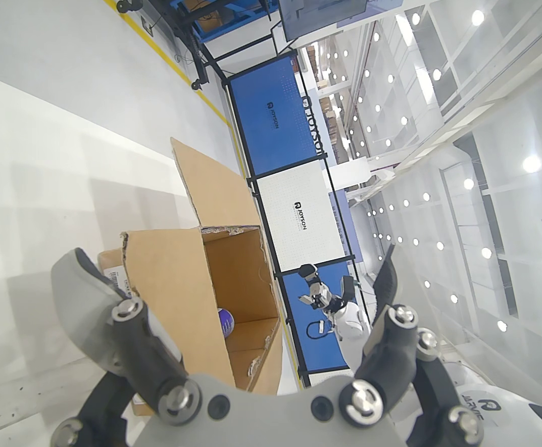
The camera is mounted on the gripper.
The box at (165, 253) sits 0.2 metres from the camera.
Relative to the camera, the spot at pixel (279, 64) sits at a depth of 3.4 metres.
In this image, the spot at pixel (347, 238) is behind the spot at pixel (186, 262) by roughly 2.9 metres.
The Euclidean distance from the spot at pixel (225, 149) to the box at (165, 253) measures 2.9 metres.
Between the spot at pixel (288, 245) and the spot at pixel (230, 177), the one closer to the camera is the spot at pixel (230, 177).
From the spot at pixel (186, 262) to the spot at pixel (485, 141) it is 5.7 metres.
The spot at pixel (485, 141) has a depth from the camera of 4.1 metres.
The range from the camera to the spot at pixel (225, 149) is 2.9 metres.
